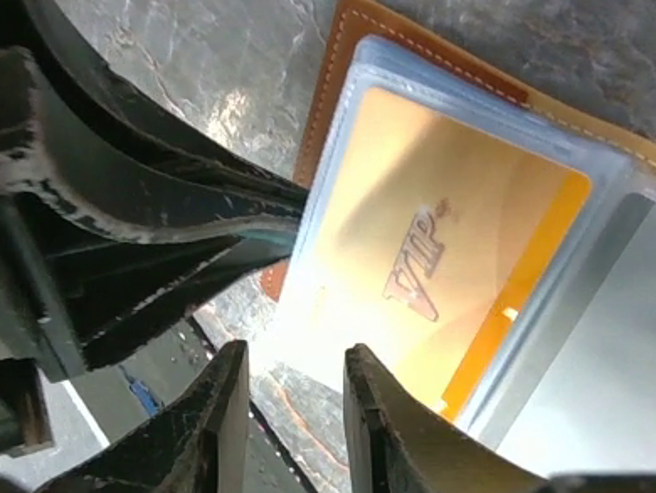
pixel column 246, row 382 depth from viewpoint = 5 in
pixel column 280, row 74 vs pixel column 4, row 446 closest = pixel column 4, row 446
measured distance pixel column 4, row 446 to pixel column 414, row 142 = 5 in
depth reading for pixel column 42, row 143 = 4 in
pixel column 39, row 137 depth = 4 in
